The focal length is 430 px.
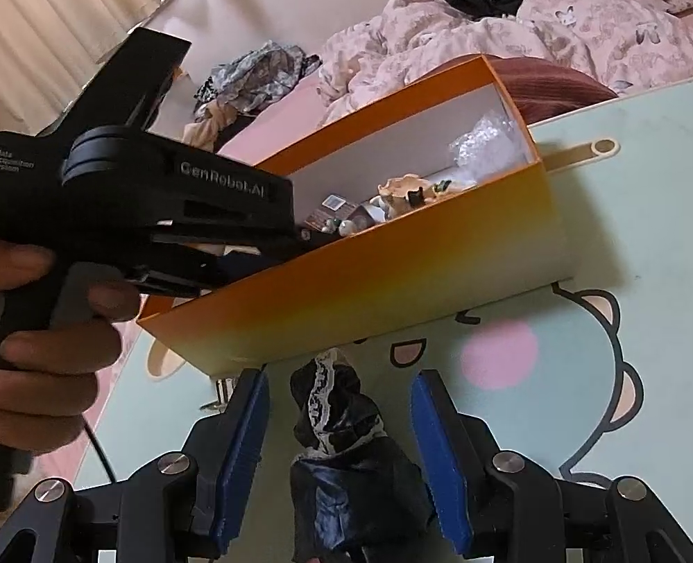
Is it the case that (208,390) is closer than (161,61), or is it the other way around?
(161,61)

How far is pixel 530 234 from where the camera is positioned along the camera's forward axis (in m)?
0.160

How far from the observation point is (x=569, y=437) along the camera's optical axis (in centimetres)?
13.4

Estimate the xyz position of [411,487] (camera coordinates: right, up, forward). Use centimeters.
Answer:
(2.3, -7.3, 13.7)

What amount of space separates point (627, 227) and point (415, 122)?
5.69 inches

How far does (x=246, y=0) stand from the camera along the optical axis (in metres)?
1.232

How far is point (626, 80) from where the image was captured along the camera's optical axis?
16.82 inches

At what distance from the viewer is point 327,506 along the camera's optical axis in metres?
0.130

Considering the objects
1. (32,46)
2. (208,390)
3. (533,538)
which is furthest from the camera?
(32,46)

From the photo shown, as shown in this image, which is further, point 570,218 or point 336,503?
point 570,218

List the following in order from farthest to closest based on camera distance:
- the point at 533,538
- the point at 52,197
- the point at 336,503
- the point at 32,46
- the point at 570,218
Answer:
1. the point at 32,46
2. the point at 570,218
3. the point at 336,503
4. the point at 52,197
5. the point at 533,538

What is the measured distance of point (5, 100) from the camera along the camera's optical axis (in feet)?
4.748

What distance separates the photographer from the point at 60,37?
4.245 feet

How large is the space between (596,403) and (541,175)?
87mm

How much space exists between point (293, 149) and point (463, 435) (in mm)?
240

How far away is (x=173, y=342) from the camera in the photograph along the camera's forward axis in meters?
0.241

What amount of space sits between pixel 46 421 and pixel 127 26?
5.482 feet

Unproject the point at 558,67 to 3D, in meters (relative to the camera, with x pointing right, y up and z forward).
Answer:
(0.184, 0.183, 0.302)

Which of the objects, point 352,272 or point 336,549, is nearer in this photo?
point 336,549

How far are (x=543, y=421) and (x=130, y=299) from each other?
161 mm

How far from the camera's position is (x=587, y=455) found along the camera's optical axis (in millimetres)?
126

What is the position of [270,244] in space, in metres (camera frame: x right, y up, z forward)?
(-0.031, 0.015, 0.174)

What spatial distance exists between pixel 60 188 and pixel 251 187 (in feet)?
0.213
